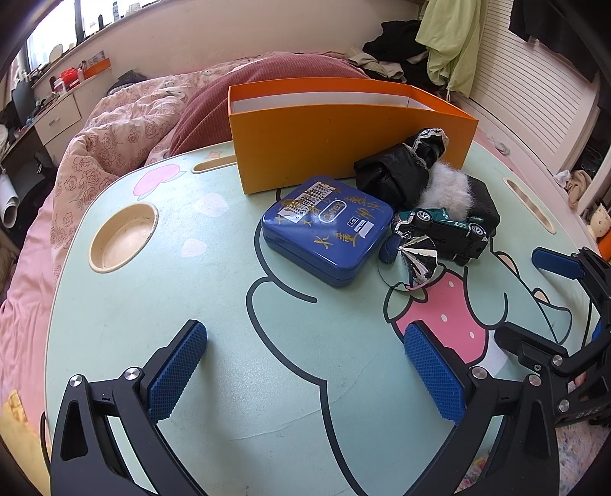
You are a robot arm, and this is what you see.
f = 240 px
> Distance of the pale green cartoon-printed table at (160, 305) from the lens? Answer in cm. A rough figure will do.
12 centimeters
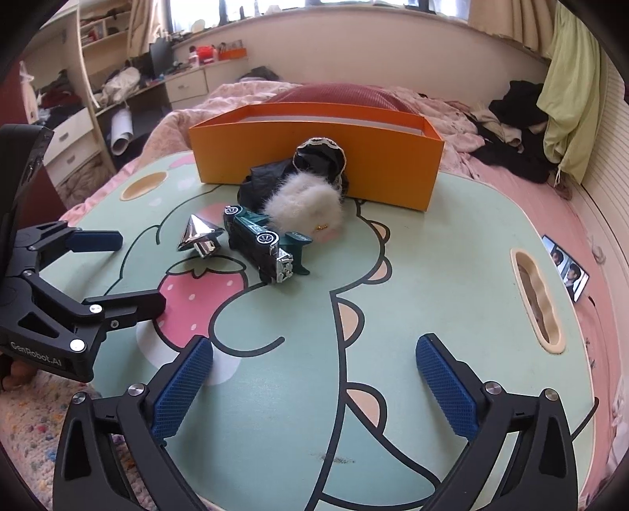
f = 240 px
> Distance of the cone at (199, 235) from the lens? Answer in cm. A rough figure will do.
14 centimeters
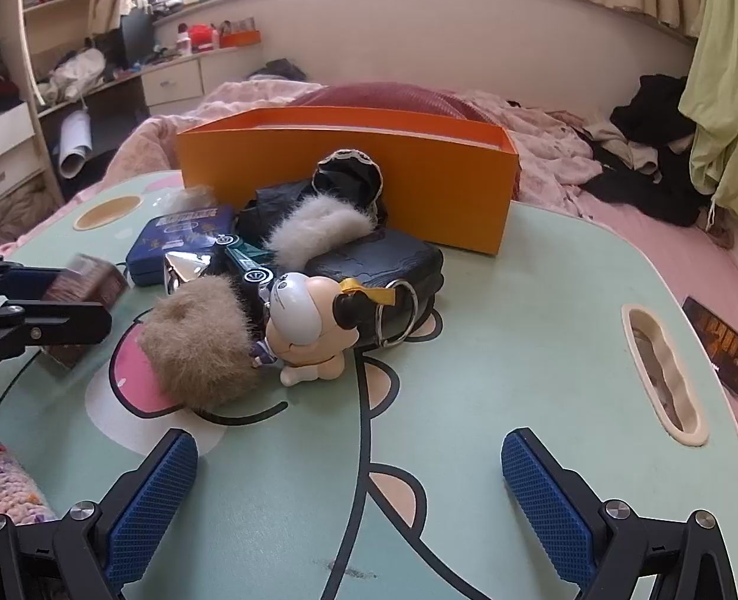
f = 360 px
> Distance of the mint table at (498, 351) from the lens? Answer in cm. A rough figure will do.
16 centimeters
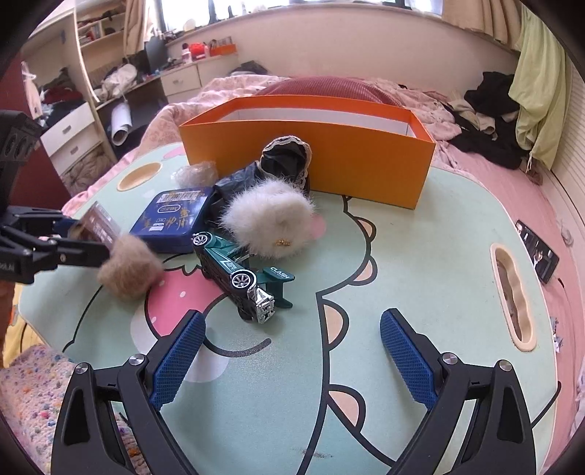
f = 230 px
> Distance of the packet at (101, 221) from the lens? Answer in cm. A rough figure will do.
13 centimeters
